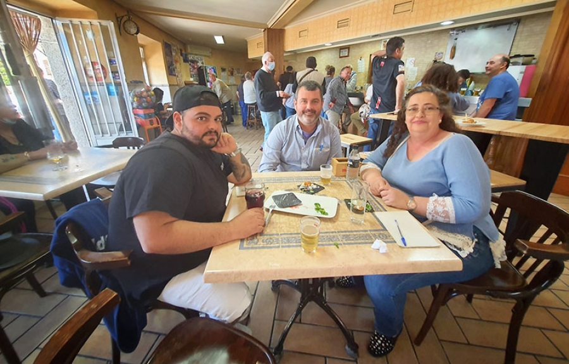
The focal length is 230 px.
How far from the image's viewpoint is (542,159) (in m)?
1.86

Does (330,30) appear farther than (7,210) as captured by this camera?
Yes

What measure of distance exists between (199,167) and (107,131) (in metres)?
4.48

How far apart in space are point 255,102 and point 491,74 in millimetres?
5307

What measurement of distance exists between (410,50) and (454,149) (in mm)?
4885

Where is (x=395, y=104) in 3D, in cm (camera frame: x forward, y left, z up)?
(349, -165, 115)

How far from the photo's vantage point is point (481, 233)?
120 centimetres

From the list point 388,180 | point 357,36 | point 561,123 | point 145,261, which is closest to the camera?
point 145,261

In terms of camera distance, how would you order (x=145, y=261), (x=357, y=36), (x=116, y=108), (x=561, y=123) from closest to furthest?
(x=145, y=261) → (x=561, y=123) → (x=116, y=108) → (x=357, y=36)

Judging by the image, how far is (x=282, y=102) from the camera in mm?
4793

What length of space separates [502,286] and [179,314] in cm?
180

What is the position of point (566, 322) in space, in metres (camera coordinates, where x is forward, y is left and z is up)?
(1.43, -1.73, -0.86)

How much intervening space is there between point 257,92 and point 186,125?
121 inches

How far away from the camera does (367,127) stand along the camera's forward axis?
4910mm

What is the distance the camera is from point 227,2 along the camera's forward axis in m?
4.80

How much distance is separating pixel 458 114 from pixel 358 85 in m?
3.40

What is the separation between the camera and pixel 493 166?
2.55m

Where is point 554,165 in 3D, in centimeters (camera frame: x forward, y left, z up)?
(184, -212, 13)

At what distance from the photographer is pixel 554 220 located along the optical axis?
1089 mm

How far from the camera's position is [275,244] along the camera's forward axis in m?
0.89

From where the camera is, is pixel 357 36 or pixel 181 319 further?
pixel 357 36

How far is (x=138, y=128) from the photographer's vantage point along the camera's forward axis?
4.54m
